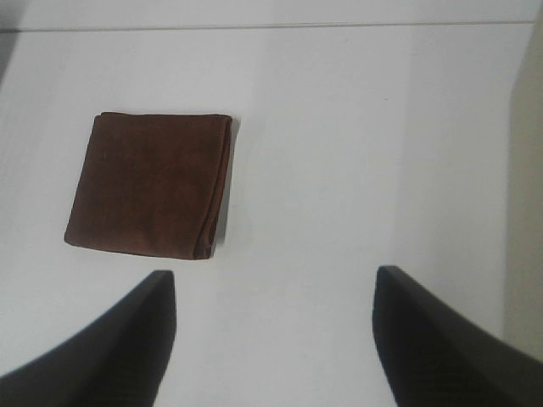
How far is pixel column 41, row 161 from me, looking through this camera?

51 cm

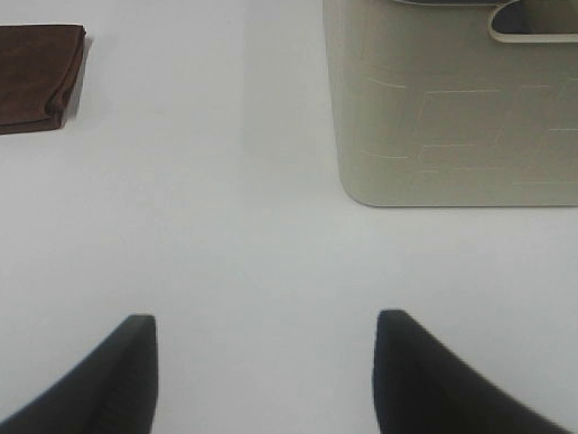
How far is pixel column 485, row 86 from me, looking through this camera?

35 cm

